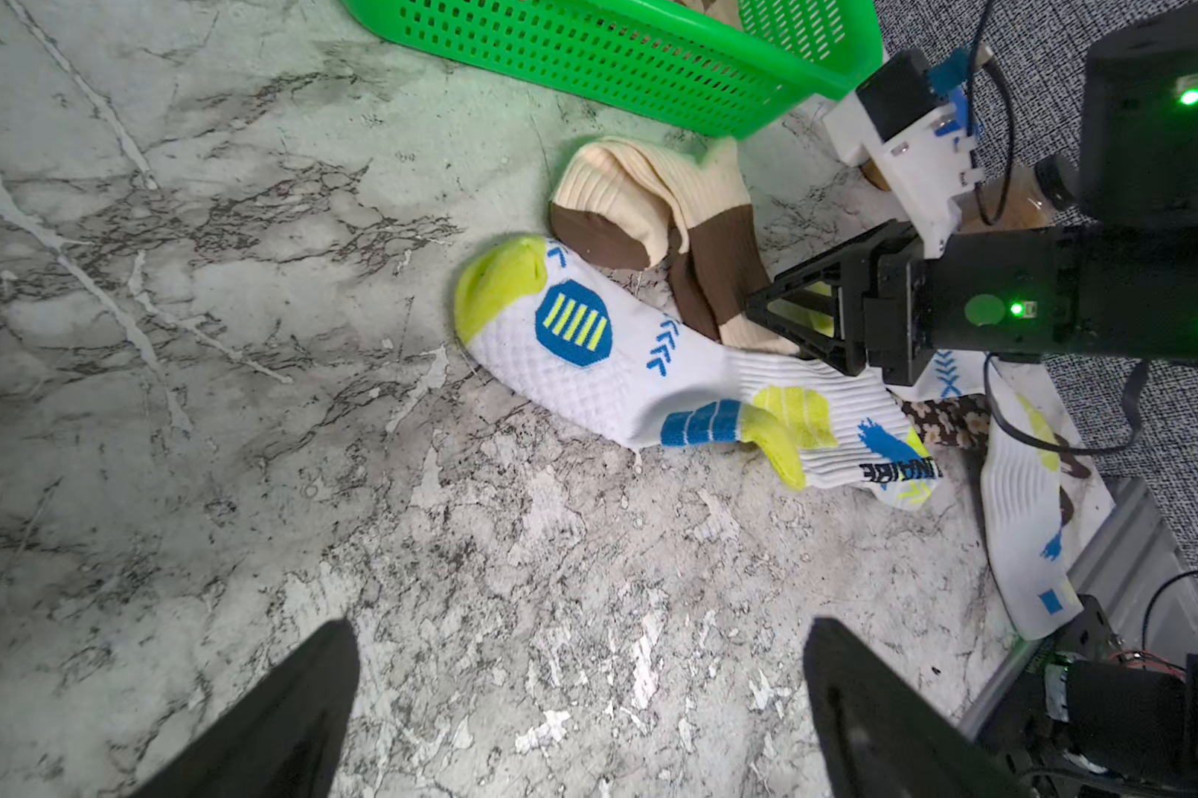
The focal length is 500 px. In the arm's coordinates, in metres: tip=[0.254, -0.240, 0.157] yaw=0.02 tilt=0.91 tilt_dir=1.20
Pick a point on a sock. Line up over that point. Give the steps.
Sock: pixel (613, 365)
Where the gripper would land: (429, 592)
Error right in the picture ~ 0.088 m
Error up in the picture ~ 0.106 m
Picture right, in the arm's axes = (cos(yaw), sin(yaw)) = (cos(0.02), sin(0.02)) = (1.000, 0.020)
Picture up, in the arm's axes = (-sin(yaw), cos(yaw)) = (-0.020, 1.000)
Move = error right * picture right + error up * picture up = 0.088 * (1.000, 0.020) + 0.106 * (-0.020, 1.000) = (0.086, 0.108) m
New position = tip + move = (0.254, -0.240) + (0.086, 0.108) = (0.340, -0.132) m
Distance to move = sqrt(0.086**2 + 0.108**2) = 0.138 m
Lined up to begin with (within 0.02 m)? 0.138 >= 0.02, so no
